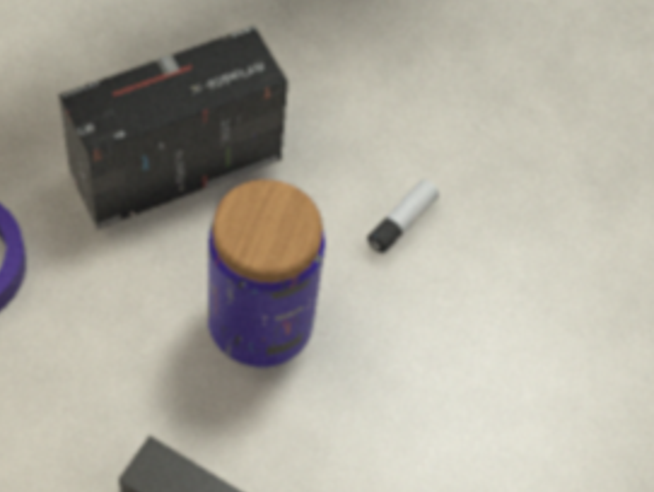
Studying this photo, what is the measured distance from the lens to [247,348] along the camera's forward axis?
3.118 feet

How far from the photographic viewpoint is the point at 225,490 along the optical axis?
2.962 ft

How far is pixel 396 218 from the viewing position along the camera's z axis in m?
1.028

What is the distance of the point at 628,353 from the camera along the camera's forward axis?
39.71 inches

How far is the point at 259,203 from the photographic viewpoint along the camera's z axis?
0.888 m

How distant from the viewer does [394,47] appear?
1.132m

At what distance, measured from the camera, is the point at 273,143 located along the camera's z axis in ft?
3.418
